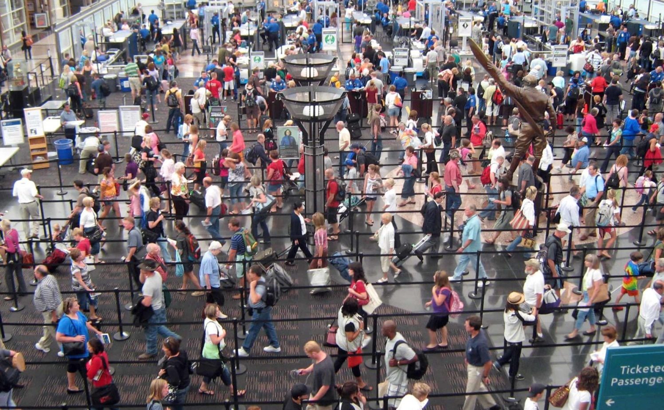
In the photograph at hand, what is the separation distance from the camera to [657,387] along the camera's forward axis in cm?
790

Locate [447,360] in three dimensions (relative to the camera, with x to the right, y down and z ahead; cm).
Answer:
(176, 237, 1152)

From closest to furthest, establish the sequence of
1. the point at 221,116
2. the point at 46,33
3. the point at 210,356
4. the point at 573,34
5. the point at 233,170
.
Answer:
the point at 210,356, the point at 233,170, the point at 221,116, the point at 573,34, the point at 46,33

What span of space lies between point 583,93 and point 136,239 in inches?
656

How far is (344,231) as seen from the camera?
1591 cm

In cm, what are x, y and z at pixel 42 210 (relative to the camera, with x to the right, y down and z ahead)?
(-620, 13, 1614)

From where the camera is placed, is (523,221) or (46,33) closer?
(523,221)

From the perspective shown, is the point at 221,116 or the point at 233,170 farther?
the point at 221,116

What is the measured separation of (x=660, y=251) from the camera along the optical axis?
1234cm

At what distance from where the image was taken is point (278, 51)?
3148 cm

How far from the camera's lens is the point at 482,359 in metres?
9.71

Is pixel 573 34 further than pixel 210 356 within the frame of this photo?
Yes

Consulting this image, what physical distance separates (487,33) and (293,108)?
2472 cm

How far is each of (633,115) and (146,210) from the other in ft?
40.7

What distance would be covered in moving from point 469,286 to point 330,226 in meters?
3.50

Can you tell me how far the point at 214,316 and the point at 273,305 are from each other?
1.21 m

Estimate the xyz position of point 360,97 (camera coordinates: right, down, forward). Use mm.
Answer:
(913, -3408, 23906)

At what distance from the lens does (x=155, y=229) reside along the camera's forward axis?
45.6ft

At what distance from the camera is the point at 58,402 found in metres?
10.6

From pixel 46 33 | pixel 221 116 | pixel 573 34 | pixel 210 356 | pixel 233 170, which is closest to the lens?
pixel 210 356

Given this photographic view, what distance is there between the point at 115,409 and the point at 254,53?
2096cm

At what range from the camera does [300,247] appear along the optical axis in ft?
46.2

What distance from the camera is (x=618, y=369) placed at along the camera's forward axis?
25.6 ft
